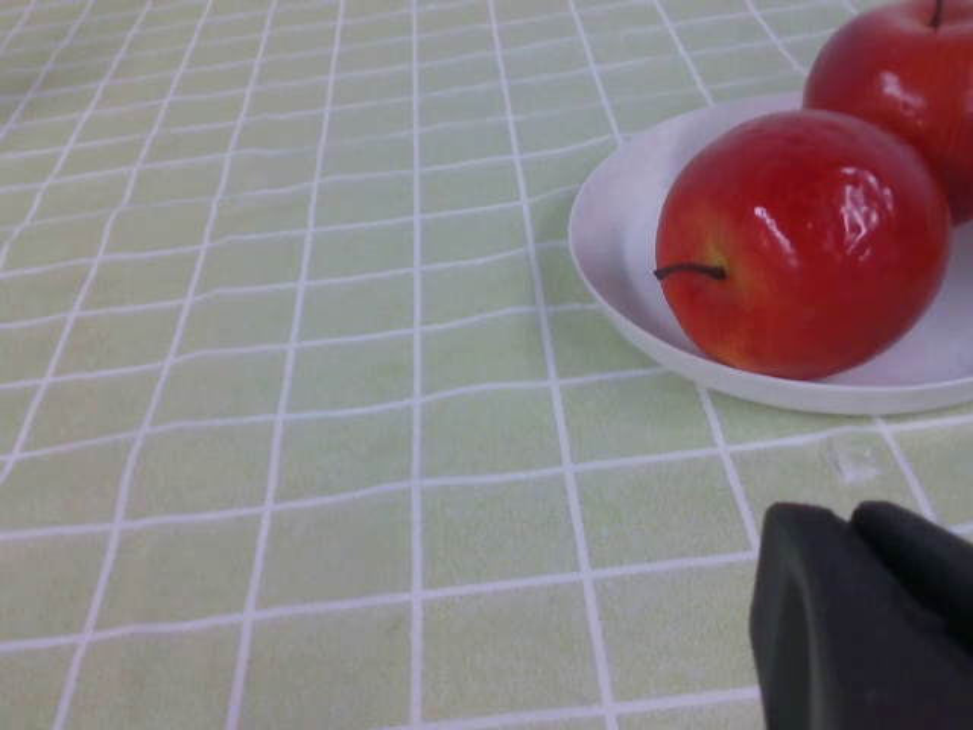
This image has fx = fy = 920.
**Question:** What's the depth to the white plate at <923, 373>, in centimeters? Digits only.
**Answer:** 29.4

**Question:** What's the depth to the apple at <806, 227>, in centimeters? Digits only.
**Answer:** 25.0

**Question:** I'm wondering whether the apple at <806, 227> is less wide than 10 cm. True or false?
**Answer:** true

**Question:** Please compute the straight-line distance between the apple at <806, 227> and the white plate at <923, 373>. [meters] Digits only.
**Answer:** 0.079

